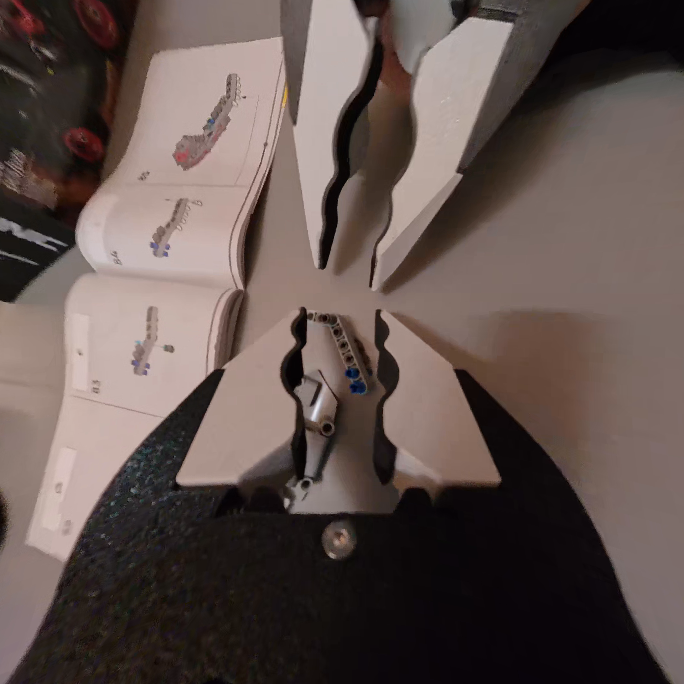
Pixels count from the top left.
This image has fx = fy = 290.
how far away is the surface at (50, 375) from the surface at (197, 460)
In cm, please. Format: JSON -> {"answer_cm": 24.0}
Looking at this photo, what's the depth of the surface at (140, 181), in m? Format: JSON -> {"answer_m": 0.211}
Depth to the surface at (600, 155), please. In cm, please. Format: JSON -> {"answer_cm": 15.4}
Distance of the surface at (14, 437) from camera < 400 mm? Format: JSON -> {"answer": true}
